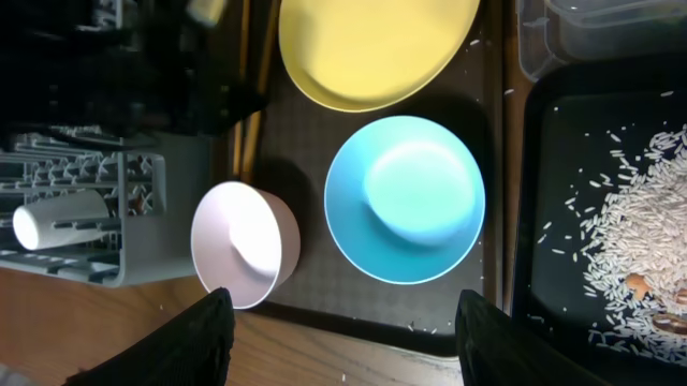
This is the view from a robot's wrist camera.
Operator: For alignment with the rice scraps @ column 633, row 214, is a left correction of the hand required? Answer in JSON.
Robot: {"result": false}
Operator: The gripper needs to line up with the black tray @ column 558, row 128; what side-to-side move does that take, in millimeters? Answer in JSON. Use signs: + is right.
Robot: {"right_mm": 150}
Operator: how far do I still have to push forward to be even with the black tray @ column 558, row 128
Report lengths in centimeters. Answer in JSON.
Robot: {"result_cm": 16.4}
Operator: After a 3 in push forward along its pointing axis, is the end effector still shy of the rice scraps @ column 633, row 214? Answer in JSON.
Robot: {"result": true}
